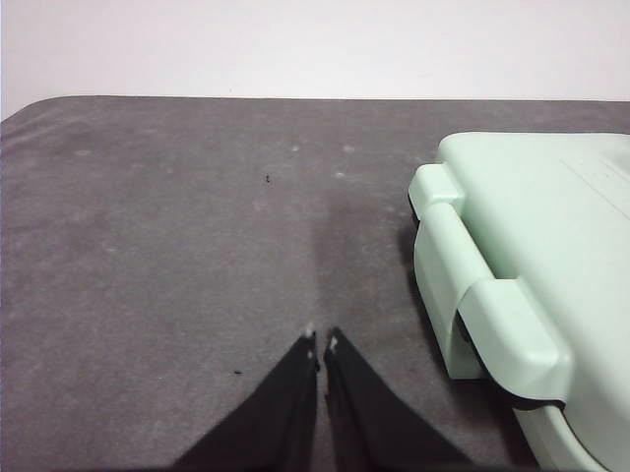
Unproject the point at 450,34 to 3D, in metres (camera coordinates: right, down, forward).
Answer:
(0.184, -0.291, 0.647)

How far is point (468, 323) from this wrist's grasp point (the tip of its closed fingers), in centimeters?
10.4

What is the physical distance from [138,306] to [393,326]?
0.553 feet

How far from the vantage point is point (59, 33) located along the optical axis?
0.61 meters

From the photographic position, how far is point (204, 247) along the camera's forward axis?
354 mm

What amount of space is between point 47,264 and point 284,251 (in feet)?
0.57

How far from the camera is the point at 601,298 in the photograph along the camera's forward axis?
0.18 m

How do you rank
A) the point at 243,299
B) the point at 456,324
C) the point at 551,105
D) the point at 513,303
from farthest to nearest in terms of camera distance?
the point at 551,105 → the point at 243,299 → the point at 456,324 → the point at 513,303

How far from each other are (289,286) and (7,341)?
176 mm

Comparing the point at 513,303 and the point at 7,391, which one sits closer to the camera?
the point at 513,303

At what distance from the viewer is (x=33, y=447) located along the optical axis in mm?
215

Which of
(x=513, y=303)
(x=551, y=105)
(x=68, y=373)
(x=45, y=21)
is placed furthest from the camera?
(x=551, y=105)

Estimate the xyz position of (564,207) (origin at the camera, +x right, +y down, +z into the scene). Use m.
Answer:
(0.130, -0.015, 0.241)

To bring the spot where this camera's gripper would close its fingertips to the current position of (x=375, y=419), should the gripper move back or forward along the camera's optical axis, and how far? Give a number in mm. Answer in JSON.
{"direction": "back", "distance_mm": 47}

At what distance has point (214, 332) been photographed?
28.0cm

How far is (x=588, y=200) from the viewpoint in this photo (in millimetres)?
249

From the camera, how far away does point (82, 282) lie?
315mm

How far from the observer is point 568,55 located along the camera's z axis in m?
0.68

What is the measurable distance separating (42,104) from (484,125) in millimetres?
612

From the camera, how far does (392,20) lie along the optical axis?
2.068 ft

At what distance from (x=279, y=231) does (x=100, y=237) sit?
5.61 inches

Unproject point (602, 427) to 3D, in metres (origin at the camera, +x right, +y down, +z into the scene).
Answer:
(0.096, 0.065, 0.153)

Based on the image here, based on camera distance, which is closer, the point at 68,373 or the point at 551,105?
the point at 68,373

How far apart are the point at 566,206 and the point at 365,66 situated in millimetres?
488

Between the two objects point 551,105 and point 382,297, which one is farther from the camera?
point 551,105

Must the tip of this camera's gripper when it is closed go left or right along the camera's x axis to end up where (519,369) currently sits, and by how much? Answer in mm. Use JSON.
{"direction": "right", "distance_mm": 74}

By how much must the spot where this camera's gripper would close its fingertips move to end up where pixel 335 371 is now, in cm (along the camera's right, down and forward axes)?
(0.2, -0.1, -2.7)
